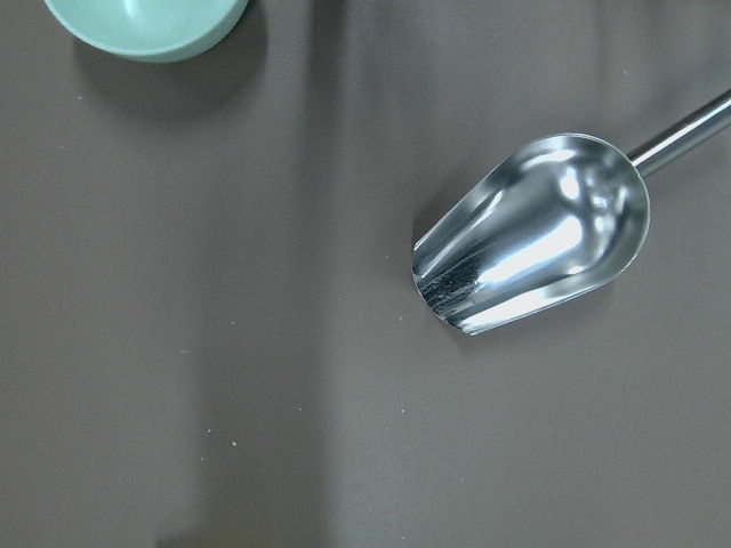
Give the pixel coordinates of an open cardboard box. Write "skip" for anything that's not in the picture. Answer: skip
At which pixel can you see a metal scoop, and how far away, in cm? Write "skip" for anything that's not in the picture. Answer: (532,234), 33.6 cm
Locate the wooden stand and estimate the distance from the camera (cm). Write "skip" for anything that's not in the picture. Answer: skip
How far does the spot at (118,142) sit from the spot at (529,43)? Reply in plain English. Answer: They're about 29.1 cm apart.
